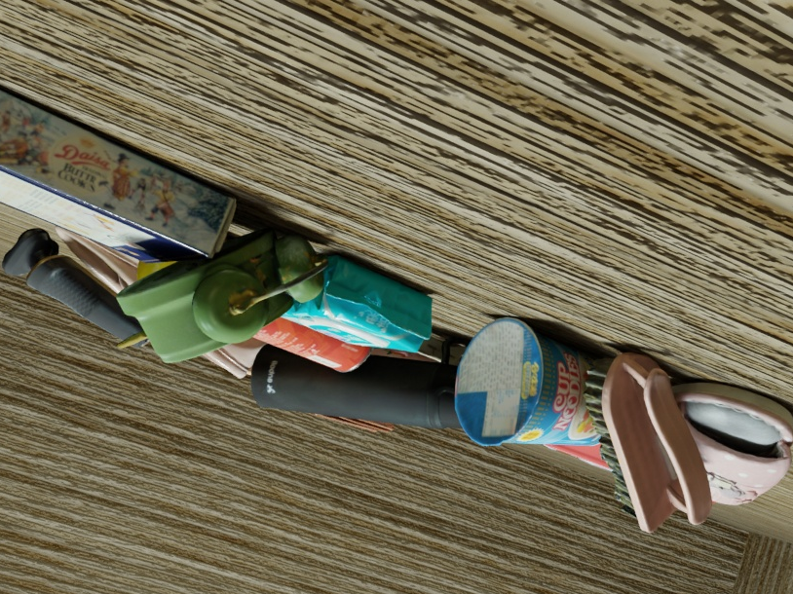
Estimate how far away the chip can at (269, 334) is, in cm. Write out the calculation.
Edges: (136, 267), (362, 363)
Actual span across the line of sight ≈ 21.6 cm
Span in pixels = √((362 − 136)² + (363 − 267)²) = 246 px
Focal length ≈ 890 px
Distance from the camera = focal length × actual span ÷ span in pixels = 890 × 21.6 ÷ 246 = 78.1 cm
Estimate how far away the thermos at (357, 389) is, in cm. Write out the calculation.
Edges: (251, 374), (454, 397)
Actual span across the line of sight ≈ 20.3 cm
Span in pixels = √((454 − 251)² + (397 − 374)²) = 204 px
Distance from the camera = focal length × actual span ÷ span in pixels = 890 × 20.3 ÷ 204 = 88.6 cm
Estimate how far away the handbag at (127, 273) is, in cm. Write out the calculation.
Edges: (55, 232), (250, 362)
Actual span across the line of sight ≈ 24.6 cm
Span in pixels = √((250 − 55)² + (362 − 232)²) = 234 px
Distance from the camera = focal length × actual span ÷ span in pixels = 890 × 24.6 ÷ 234 = 93.6 cm
